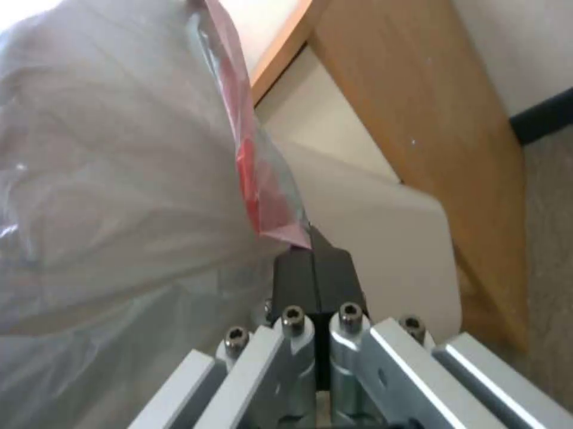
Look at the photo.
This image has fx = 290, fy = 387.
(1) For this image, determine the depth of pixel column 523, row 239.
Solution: 46.8 cm from the camera.
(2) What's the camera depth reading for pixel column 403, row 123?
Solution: It's about 31.8 cm away.
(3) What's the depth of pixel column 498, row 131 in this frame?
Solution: Approximately 50.0 cm.
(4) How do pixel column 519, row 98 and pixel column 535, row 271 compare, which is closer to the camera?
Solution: I'd say pixel column 535, row 271.
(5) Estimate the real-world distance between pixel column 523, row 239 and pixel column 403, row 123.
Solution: They're about 31.5 cm apart.
